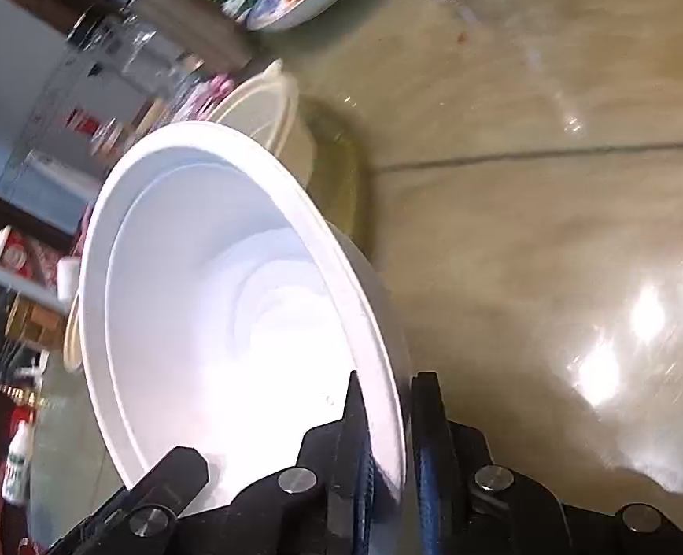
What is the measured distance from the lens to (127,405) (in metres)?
0.18

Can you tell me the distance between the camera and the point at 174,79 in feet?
2.02

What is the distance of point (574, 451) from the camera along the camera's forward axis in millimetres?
161

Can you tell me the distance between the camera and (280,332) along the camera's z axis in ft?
0.55

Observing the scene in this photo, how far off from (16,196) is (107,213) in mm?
2204

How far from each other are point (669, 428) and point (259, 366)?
0.498 feet

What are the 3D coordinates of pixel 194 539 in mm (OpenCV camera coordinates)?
(-27, 46, 73)

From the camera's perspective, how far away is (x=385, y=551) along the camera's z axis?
93 millimetres

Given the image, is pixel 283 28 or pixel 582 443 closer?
pixel 582 443

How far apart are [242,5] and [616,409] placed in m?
0.66

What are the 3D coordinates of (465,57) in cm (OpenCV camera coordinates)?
(8.0, -14.6, 29.0)

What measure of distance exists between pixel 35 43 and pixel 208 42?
1.45 meters

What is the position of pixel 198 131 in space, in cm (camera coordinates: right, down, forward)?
(-3.7, -3.7, 11.6)

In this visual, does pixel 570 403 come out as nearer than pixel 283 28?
Yes

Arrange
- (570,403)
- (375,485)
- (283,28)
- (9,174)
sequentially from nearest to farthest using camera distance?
(375,485) < (570,403) < (283,28) < (9,174)

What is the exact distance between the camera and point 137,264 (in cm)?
17.1

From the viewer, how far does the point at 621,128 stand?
0.635 feet

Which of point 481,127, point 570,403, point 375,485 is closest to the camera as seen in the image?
point 375,485

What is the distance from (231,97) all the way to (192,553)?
0.33 m

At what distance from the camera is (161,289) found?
6.96 inches

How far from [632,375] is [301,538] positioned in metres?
0.14

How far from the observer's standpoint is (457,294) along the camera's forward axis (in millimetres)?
227

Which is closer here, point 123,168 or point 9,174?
point 123,168
